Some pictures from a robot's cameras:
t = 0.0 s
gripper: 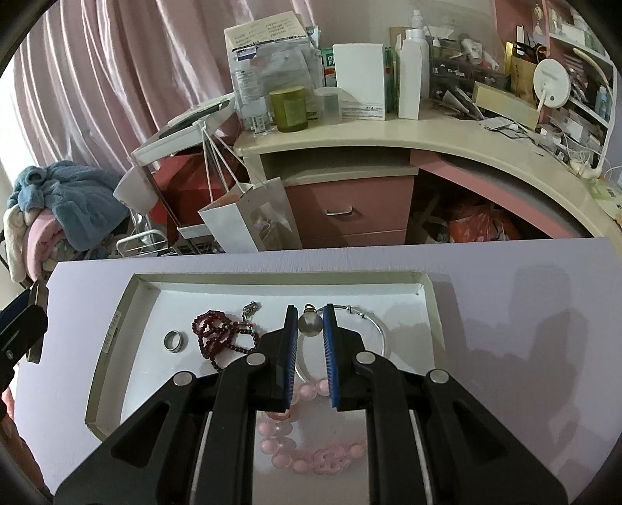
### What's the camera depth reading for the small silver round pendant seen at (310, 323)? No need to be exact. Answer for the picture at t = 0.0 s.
13 cm

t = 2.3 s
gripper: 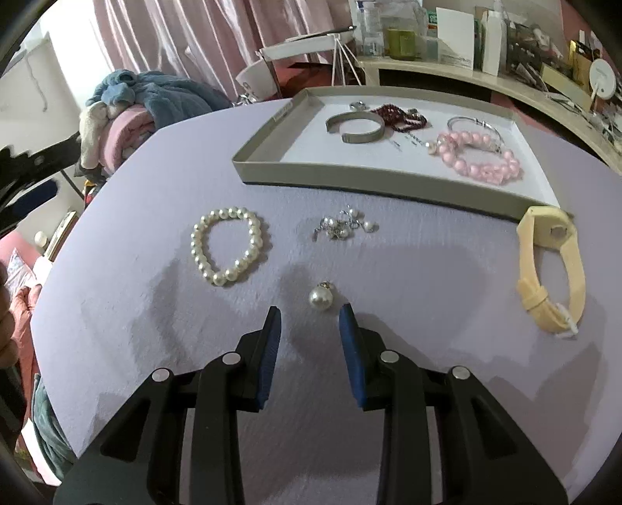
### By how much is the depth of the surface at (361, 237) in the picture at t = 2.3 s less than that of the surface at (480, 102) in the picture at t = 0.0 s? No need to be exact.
29 cm

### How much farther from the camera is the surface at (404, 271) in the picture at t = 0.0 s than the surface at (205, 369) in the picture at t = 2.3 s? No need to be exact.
11 cm

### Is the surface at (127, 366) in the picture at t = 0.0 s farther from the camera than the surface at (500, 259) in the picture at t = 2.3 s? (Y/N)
Y

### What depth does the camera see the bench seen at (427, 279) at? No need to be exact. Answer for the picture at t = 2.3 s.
13 cm

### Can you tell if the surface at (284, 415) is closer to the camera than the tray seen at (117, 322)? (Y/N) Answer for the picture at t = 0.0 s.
Y

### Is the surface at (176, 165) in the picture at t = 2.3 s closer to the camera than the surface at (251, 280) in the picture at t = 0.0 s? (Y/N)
N

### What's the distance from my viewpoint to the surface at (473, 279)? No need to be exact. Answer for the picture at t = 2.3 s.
12 cm

